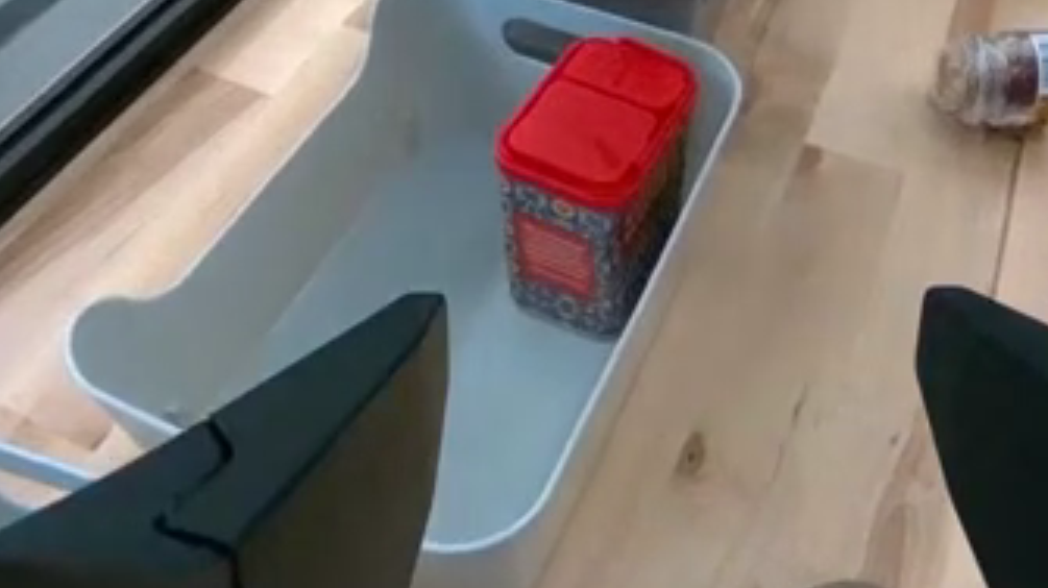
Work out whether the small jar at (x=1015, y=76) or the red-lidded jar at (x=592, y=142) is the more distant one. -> small jar
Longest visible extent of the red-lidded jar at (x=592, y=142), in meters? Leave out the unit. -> 0.100
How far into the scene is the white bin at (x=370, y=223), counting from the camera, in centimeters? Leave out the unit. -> 39.4
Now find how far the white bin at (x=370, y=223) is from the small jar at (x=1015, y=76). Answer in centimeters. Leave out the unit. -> 27.1
